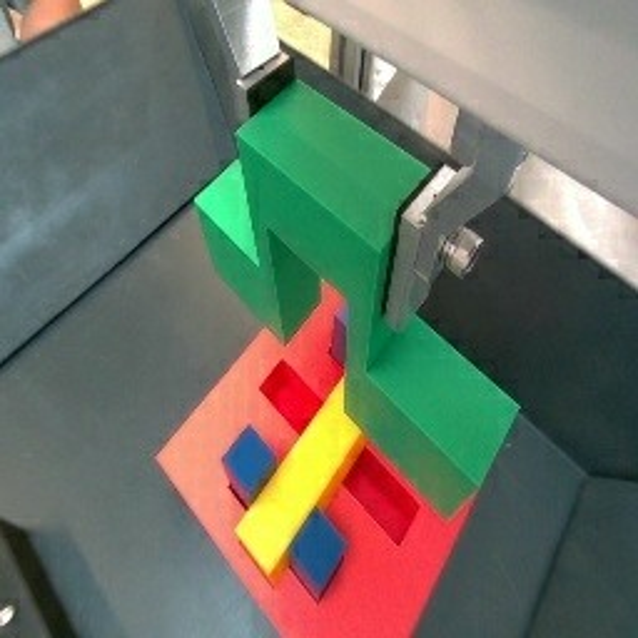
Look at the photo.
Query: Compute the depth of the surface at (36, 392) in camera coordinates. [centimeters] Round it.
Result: Close to 42 cm.
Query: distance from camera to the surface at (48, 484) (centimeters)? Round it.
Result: Around 38 cm.
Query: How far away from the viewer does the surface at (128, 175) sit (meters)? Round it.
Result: Somewhere near 0.50 m.
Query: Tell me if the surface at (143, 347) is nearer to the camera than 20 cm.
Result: no
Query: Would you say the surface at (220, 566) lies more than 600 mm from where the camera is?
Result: no
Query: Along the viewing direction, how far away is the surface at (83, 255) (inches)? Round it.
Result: Depth: 19 in.
